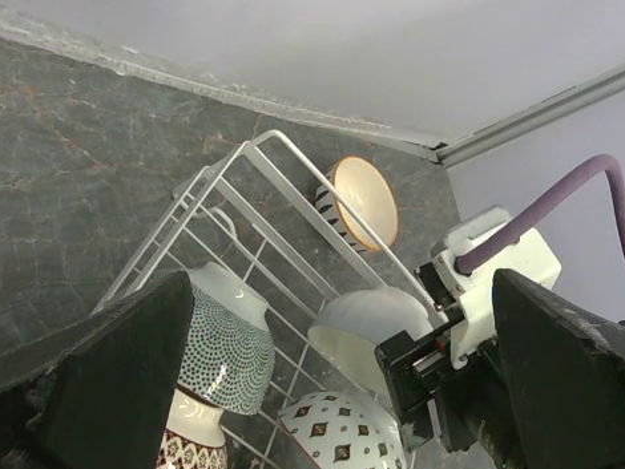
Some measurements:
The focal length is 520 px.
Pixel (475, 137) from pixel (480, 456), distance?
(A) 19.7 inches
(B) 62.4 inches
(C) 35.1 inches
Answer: A
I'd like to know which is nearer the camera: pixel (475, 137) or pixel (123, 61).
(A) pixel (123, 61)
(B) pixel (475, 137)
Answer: A
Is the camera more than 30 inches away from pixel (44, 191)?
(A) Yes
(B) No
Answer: B
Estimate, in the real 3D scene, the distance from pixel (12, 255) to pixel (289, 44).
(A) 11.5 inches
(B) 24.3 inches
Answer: A
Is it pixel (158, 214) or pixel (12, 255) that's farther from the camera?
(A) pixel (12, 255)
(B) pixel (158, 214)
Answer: B
